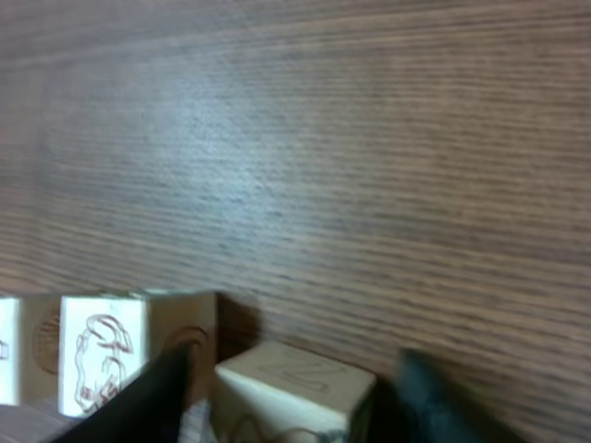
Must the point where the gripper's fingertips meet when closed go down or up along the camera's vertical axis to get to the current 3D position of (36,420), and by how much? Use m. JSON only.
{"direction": "down", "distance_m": 0.040}

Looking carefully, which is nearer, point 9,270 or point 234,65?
point 234,65

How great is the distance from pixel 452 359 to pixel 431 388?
23 mm

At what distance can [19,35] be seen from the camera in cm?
17.0

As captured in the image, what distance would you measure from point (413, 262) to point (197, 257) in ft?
0.214

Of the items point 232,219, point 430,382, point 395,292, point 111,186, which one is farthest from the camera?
point 111,186

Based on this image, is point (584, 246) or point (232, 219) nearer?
point (584, 246)

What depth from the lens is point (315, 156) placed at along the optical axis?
11.2 cm

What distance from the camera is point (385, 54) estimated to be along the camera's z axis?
10.7cm

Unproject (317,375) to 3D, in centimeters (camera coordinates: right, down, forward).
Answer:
(0.5, 3.6, 9.2)

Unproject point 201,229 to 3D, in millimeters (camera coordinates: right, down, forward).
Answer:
(-30, 3, 125)

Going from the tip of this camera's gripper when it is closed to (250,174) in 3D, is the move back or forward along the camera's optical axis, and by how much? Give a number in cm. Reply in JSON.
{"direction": "forward", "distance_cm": 2.5}

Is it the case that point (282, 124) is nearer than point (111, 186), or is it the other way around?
point (282, 124)

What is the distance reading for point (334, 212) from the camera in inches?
4.29

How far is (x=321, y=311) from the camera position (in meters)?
0.108

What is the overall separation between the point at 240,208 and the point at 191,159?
0.082 feet

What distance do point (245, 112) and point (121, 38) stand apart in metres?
0.064

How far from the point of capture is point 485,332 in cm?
9.2

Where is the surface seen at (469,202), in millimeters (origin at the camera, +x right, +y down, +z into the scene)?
(42, -5, 96)

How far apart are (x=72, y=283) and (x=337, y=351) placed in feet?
0.336

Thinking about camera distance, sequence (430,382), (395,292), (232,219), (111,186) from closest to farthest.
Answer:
(430,382)
(395,292)
(232,219)
(111,186)

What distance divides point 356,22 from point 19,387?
0.455 ft

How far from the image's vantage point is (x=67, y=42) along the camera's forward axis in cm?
15.8

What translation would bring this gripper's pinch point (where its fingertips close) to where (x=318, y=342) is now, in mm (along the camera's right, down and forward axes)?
(7, -2, 13)

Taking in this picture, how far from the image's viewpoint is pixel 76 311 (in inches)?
4.01

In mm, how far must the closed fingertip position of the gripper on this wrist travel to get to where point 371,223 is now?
41

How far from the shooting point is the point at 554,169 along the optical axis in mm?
90
